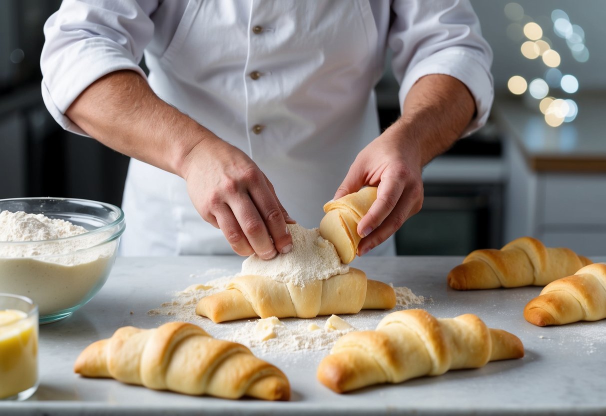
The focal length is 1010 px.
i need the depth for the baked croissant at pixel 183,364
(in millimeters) 859
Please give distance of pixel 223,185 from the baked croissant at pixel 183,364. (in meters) 0.206
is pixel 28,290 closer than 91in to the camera yes
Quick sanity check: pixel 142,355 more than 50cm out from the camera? yes
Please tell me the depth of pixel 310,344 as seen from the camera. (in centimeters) 95.1
